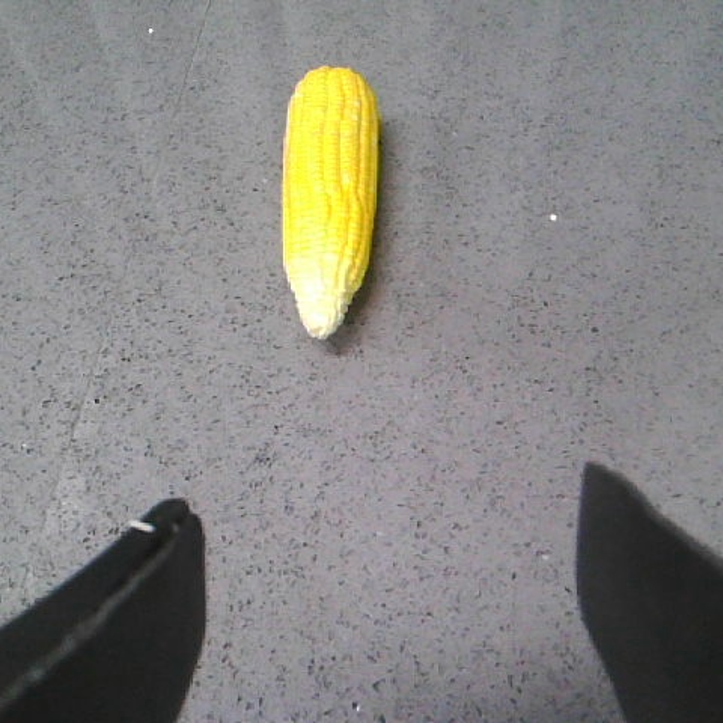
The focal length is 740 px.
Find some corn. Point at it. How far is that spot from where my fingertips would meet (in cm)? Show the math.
Where the fingertips would meet: at (399, 547), depth ≈ 11.7 cm
Corn: at (330, 158), depth ≈ 37.1 cm
Ahead = object depth − fingertip depth = 37.1 − 11.7 = 25.4 cm
Right of the fingertips ≈ -2.8 cm
Down from the fingertips ≈ -12.4 cm
Straight-line distance = √(ahead² + right² + down²) = √(25.4² + (-2.8)² + (-12.4)²) = 28.4 cm
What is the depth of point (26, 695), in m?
0.066
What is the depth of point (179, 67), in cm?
50.4
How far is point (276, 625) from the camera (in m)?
0.273
